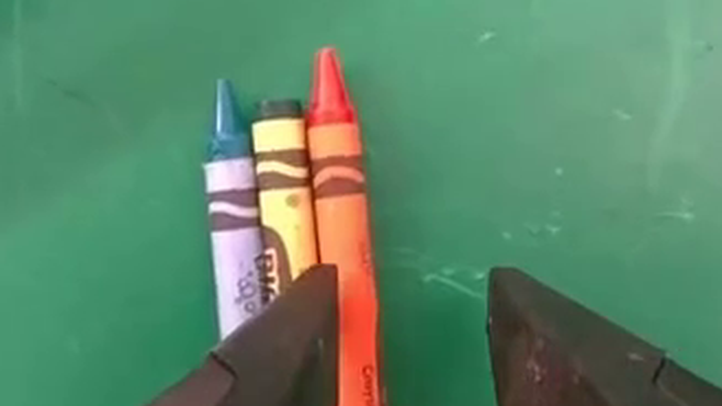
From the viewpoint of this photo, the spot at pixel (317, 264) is 11cm away.
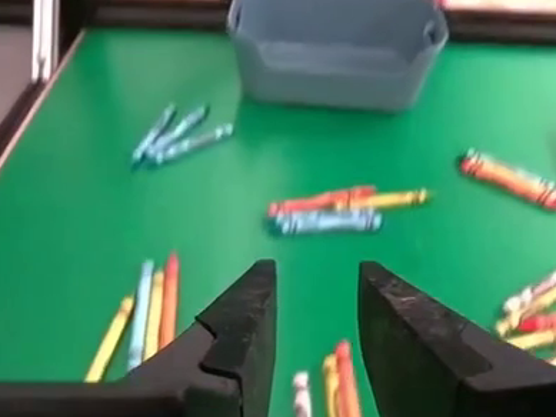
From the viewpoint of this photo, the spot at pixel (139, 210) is 37cm away.
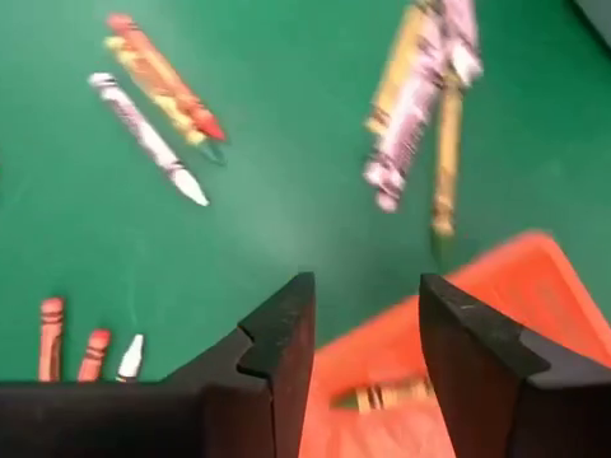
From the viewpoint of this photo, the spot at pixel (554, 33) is 19cm away.
